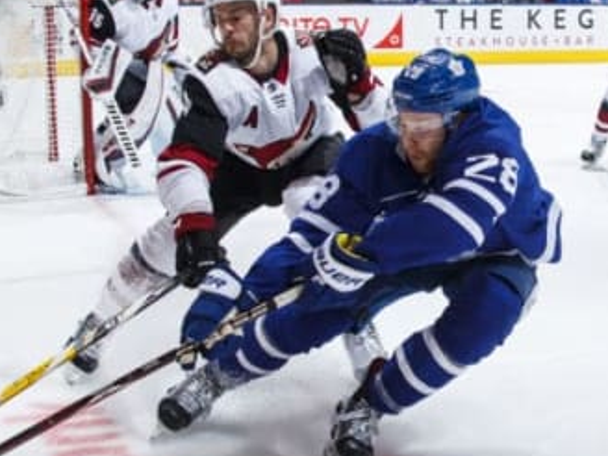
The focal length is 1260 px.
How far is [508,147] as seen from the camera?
89.6 inches

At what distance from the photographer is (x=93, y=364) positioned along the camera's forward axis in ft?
10.0

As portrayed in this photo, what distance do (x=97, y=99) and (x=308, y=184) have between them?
300cm

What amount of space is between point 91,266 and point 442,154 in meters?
2.31

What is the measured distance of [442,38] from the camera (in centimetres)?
1400

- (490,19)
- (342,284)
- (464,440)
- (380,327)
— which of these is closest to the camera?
(342,284)

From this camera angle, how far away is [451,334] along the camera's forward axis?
236cm

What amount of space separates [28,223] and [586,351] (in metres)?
2.54

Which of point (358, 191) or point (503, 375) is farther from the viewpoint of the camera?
point (503, 375)

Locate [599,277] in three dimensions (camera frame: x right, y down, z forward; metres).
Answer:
(0.99, 0.16, 4.22)

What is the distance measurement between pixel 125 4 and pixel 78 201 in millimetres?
935

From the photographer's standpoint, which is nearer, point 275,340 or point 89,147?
point 275,340

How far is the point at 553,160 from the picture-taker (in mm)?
6936

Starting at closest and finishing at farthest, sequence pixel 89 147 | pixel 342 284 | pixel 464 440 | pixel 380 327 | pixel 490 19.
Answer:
pixel 342 284, pixel 464 440, pixel 380 327, pixel 89 147, pixel 490 19

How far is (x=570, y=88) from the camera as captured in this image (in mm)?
11248

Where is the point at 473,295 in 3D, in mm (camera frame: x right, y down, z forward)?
(319, 127, 2377)

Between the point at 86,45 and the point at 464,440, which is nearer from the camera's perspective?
the point at 464,440

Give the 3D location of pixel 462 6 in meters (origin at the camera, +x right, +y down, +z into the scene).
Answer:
(1.78, -2.49, 14.06)

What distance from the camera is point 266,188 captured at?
312 cm

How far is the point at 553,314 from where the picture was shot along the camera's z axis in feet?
12.3

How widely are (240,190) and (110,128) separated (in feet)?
9.05

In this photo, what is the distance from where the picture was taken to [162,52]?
19.5 feet

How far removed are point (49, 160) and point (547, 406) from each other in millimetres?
3612
